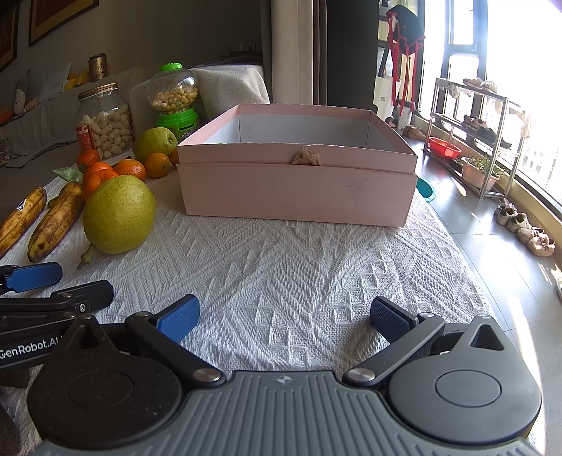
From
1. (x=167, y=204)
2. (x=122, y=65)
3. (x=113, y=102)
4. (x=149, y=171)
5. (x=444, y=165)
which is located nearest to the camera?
(x=167, y=204)

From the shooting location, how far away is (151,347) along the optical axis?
0.07m

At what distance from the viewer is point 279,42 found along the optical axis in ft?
1.55

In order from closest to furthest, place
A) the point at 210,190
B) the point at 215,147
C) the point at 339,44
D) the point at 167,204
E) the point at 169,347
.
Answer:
the point at 169,347 < the point at 215,147 < the point at 210,190 < the point at 167,204 < the point at 339,44

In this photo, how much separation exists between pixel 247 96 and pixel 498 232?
61.04 inches

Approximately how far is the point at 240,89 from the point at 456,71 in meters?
2.92

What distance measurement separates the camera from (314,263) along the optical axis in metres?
0.18

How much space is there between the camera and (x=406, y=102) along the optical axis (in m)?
2.76

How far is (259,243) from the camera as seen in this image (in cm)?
20.2

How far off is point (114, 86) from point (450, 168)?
2.25m

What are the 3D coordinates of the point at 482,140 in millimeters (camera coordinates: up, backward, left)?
(676, -1360, -1399)

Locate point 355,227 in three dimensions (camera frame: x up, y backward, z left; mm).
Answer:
(7, -218, -61)

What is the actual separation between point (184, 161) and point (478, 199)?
1950mm

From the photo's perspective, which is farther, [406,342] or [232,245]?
[232,245]

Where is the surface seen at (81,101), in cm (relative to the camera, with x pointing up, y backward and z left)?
(25.6, -33.3, 38.2)

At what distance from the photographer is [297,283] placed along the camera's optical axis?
0.17m

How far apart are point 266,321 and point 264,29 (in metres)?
0.66

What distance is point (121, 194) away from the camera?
16.6 cm

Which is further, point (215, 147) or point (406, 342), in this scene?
point (215, 147)

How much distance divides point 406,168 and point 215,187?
0.515 ft

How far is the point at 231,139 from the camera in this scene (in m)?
0.33

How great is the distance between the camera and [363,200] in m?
0.21

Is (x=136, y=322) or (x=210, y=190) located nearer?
(x=136, y=322)
